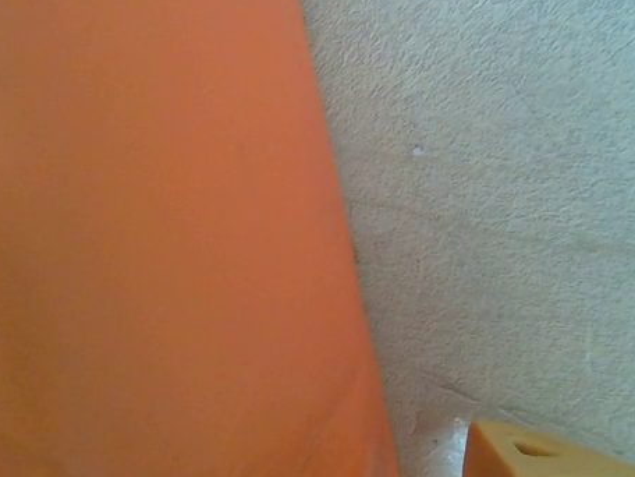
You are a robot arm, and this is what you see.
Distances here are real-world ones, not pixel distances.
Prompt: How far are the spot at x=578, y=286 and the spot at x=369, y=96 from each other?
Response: 4.6 cm

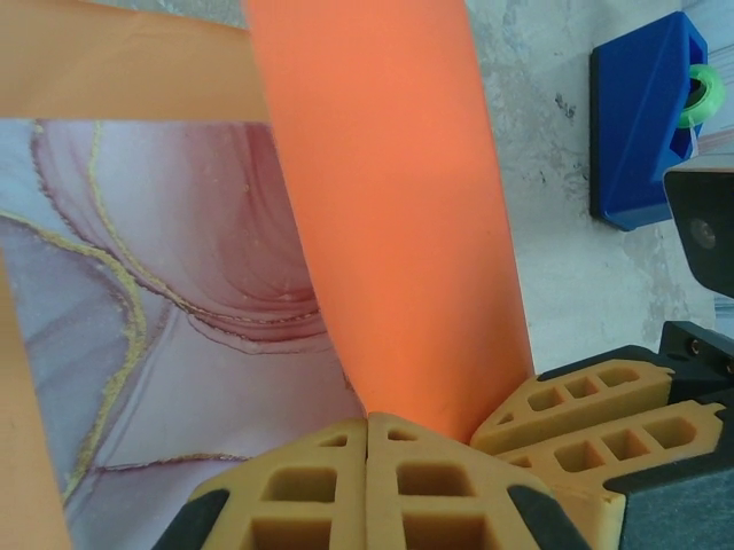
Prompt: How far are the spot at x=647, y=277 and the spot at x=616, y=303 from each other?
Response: 7.2 cm

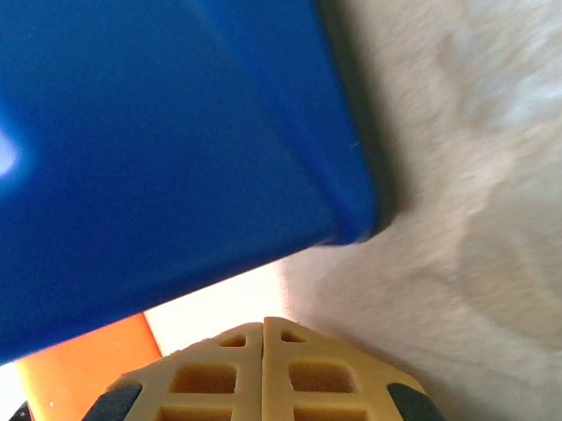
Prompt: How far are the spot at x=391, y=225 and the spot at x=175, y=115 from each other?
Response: 3.7 cm

